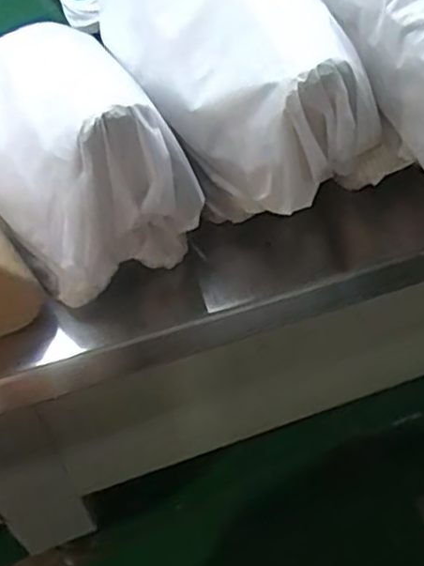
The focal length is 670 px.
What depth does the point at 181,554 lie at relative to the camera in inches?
42.24

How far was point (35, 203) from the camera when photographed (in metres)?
0.396

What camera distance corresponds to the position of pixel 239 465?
111.1 cm

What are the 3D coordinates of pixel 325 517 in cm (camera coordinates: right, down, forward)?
(18.6, 38.1, 108.4)

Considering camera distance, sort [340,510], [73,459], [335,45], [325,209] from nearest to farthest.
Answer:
[335,45]
[325,209]
[73,459]
[340,510]

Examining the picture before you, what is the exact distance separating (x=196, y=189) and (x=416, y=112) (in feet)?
0.447

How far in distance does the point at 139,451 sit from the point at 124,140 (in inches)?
23.30

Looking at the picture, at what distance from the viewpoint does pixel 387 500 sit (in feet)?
3.529

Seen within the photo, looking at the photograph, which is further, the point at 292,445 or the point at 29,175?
the point at 292,445

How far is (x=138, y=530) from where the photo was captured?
1.077 meters

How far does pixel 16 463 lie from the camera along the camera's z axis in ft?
2.659

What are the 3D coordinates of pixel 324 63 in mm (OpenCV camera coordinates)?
(57, -111, 335)

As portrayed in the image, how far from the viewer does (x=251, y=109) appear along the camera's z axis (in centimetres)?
36.8

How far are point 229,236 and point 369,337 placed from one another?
423 mm

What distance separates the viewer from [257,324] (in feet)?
1.574

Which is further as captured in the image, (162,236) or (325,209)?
(325,209)

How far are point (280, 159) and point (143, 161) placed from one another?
0.248 feet

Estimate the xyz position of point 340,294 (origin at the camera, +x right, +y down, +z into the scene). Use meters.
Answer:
(0.094, 0.008, 0.486)

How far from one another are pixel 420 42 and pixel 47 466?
0.672 m

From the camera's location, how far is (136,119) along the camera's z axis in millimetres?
352

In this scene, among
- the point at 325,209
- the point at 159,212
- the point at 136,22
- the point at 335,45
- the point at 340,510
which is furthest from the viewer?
the point at 340,510

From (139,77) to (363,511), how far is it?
85.9cm
